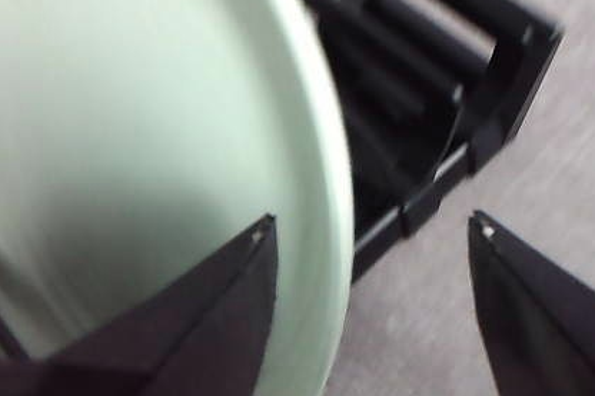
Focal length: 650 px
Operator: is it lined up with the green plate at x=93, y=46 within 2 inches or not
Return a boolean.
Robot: False
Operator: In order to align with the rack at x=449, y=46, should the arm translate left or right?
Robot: Right.
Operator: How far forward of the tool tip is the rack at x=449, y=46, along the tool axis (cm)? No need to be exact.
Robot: Around 20 centimetres.
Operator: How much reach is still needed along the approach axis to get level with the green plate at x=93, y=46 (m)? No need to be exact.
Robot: Around 0.08 metres.
